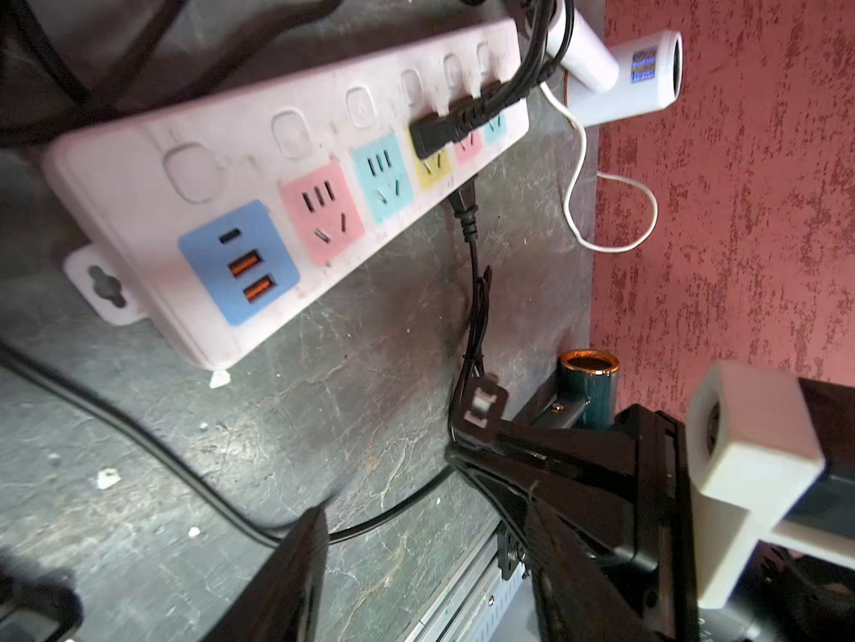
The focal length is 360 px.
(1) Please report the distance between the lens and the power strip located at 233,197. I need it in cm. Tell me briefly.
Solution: The camera is separated from the power strip located at 233,197 by 12.9 centimetres.
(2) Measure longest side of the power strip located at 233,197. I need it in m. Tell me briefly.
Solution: From one end to the other, the power strip located at 233,197 is roughly 0.235 metres.
